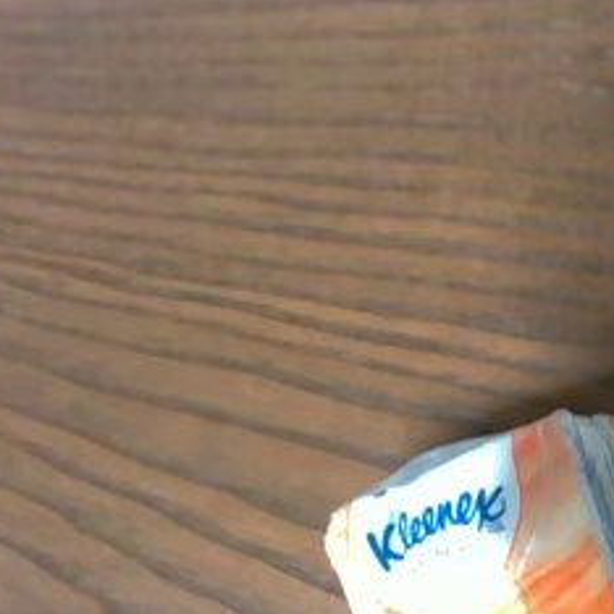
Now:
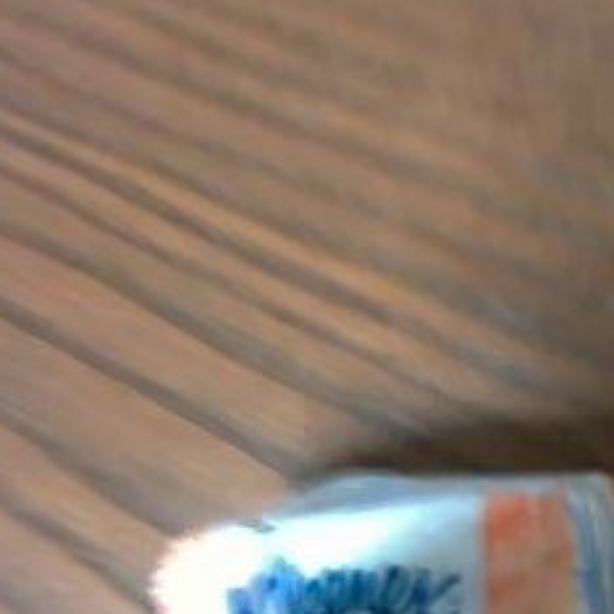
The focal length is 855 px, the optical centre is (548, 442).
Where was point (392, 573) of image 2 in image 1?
[461, 497]
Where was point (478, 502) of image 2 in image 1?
[507, 439]
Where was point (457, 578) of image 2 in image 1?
[501, 488]
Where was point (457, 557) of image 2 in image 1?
[499, 475]
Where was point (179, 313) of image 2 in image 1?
[310, 383]
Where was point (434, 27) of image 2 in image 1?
[433, 150]
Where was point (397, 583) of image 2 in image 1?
[465, 502]
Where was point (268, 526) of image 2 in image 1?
[381, 490]
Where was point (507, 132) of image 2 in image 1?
[495, 205]
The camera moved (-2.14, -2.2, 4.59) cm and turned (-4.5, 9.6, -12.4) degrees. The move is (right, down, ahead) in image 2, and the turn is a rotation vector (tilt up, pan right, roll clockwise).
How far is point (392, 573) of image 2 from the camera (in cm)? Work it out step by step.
Same point in image 1: (461, 497)
Lens distortion: small
With the camera's turn undone = (461, 497) rotated by (4.5, -9.6, 12.4) degrees = (311, 394)
Disparity in y = 394 − 573 = -179 px
Pixels from centre = 394 − 442 = -48 px
Depth = (focal length × move down − pixels from centre × move ahead) / disparity = (855 × (-2.2) − (-48) × 4.59) / (-179) = (-1881 − (-220.32)) / (-179) = -1660.68 / (-179) = 9.3 cm
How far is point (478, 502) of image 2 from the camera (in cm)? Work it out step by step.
Same point in image 1: (507, 439)
Lens distortion: small
With the camera's turn undone = (507, 439) rotated by (4.5, -9.6, 12.4) degrees = (371, 347)
Disparity in y = 347 − 502 = -155 px
Pixels from centre = 347 − 442 = -95 px
Depth = (focal length × move down − pixels from centre × move ahead) / disparity = (855 × (-2.2) − (-95) × 4.59) / (-155) = (-1881 − (-436.05)) / (-155) = -1444.95 / (-155) = 9.3 cm
